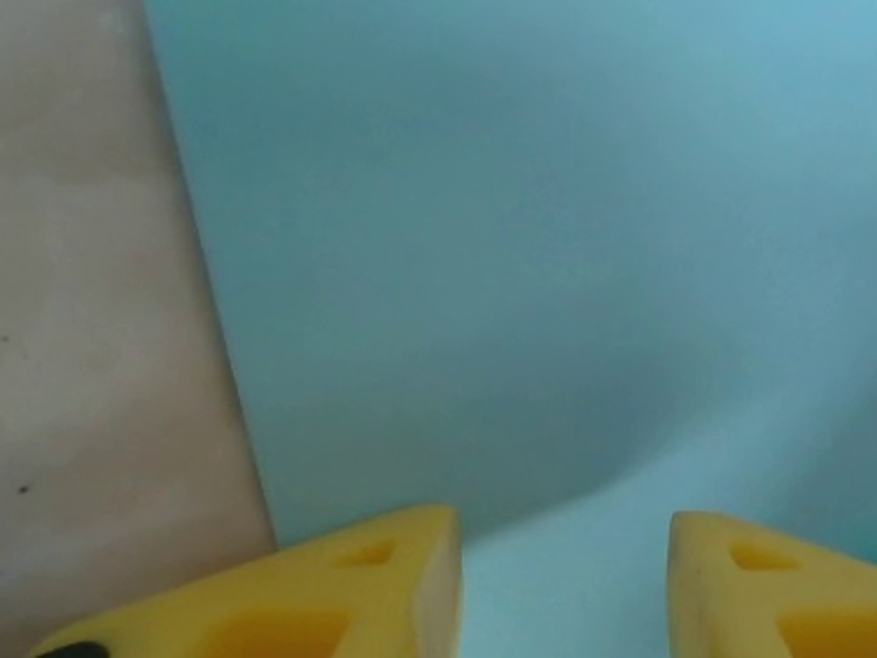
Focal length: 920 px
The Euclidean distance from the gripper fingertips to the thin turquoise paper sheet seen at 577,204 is 0.04 metres.
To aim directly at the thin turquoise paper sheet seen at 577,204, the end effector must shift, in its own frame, up.
